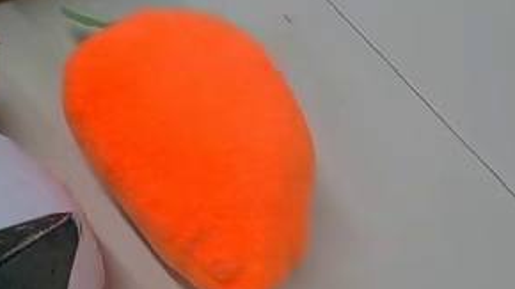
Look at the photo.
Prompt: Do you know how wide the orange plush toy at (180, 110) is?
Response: It measures about 59 mm.

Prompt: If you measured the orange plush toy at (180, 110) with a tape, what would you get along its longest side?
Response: Roughly 88 mm.

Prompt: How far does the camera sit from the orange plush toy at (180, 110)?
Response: About 195 mm from the camera.

